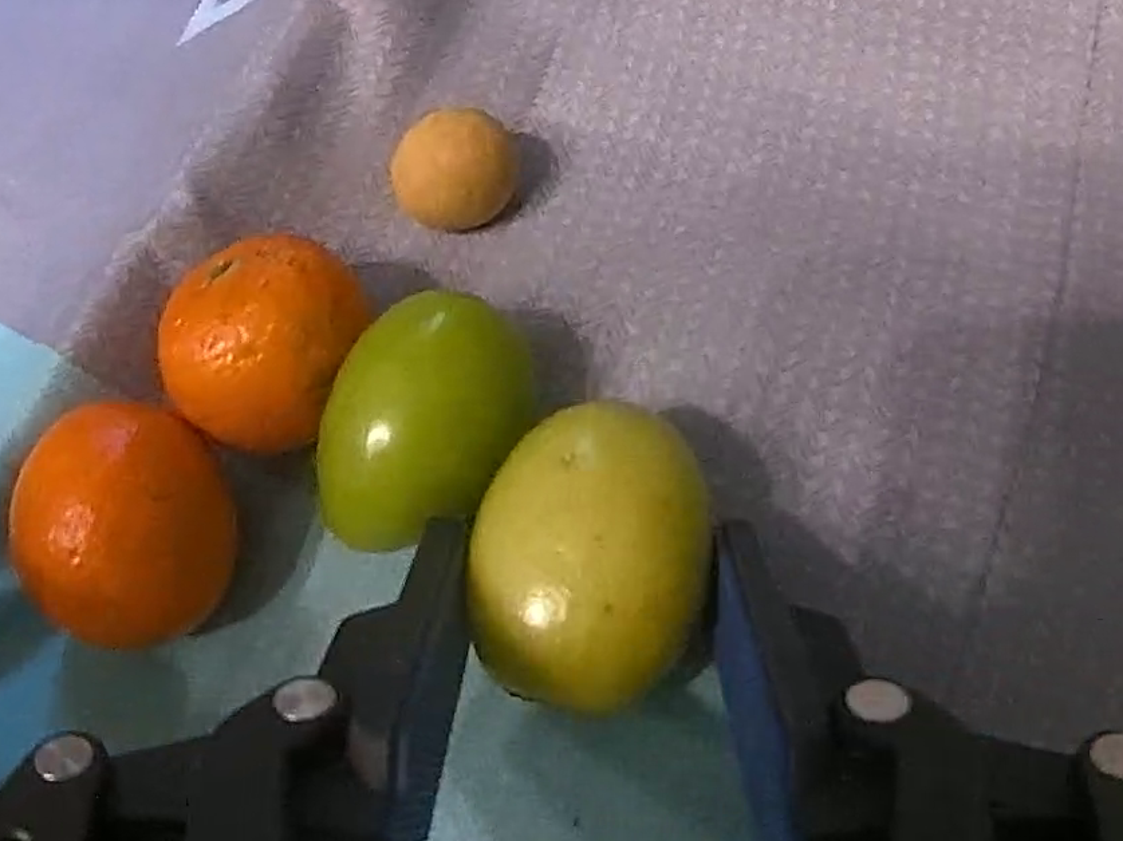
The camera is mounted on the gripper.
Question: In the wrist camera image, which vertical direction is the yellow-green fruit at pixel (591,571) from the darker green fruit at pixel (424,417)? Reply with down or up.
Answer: down

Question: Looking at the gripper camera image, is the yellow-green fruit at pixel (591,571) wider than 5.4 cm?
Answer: no

